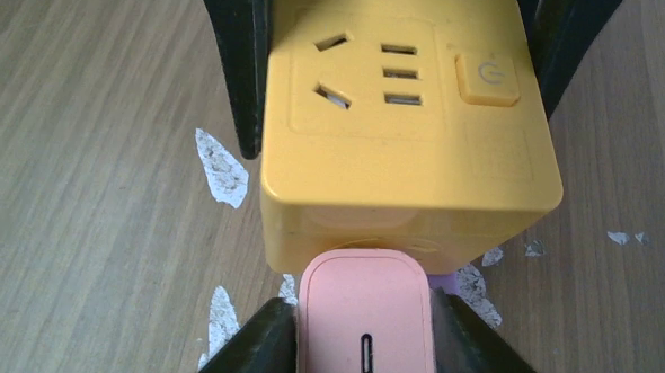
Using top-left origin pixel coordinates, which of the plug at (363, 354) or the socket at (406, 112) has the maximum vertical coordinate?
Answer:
the plug
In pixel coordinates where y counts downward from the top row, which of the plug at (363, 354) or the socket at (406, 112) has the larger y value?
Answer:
the plug
